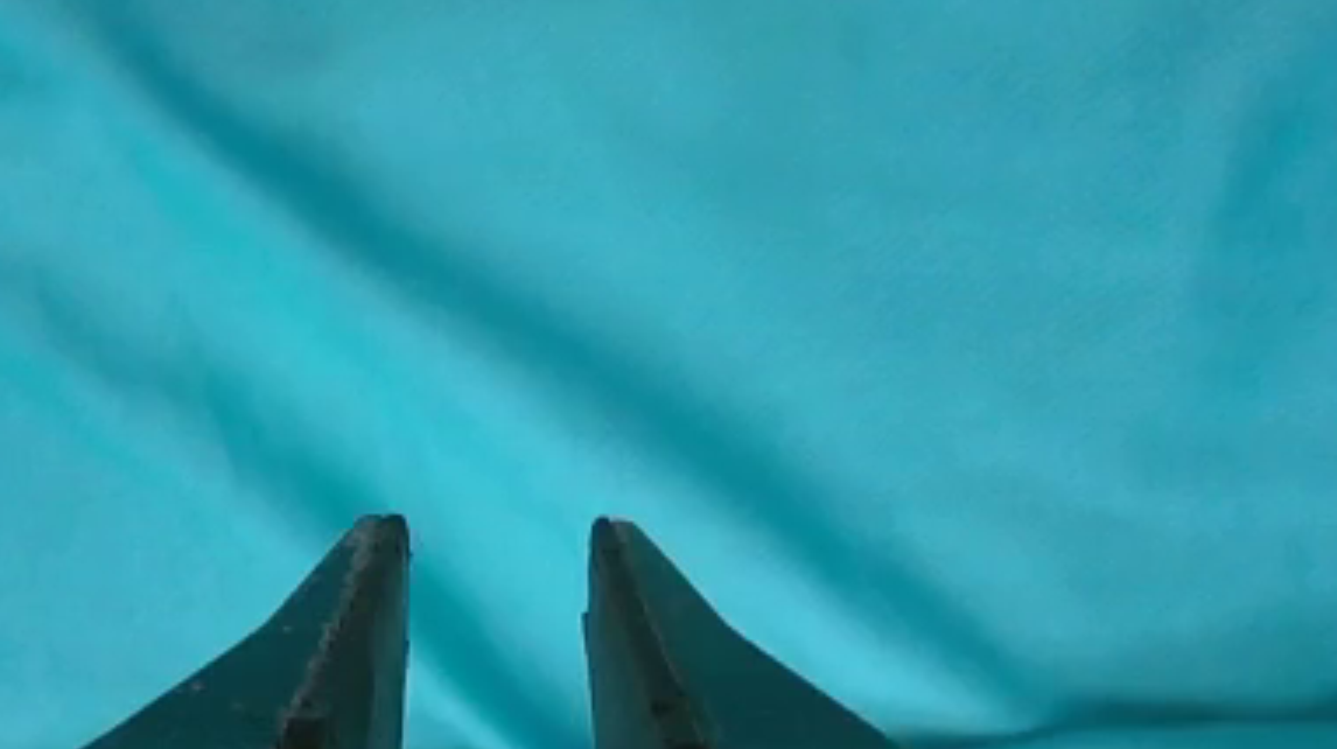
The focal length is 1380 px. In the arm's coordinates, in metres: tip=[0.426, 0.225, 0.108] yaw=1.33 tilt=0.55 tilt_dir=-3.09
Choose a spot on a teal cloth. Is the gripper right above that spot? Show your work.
Teal cloth: at (957, 124)
Going straight down, the gripper lands at: (591, 306)
Error right in the picture ≈ 0.058 m
Error up in the picture ≈ 0.033 m
Picture right, in the arm's axes = (cos(yaw), sin(yaw)) = (cos(1.33), sin(1.33)) = (0.238, 0.971)
Picture up, in the arm's axes = (-sin(yaw), cos(yaw)) = (-0.971, 0.238)
Move = error right × picture right + error up × picture up = 0.058 × (0.238, 0.971) + 0.033 × (-0.971, 0.238) = (-0.018, 0.064) m
Goal = tip + move = (0.426, 0.225) + (-0.018, 0.064) = (0.408, 0.289) m
Distance to move = √((-0.018)² + 0.064²) = 0.066 m
Lined up (within 0.02 m)? 0.066 ≥ 0.02, so no
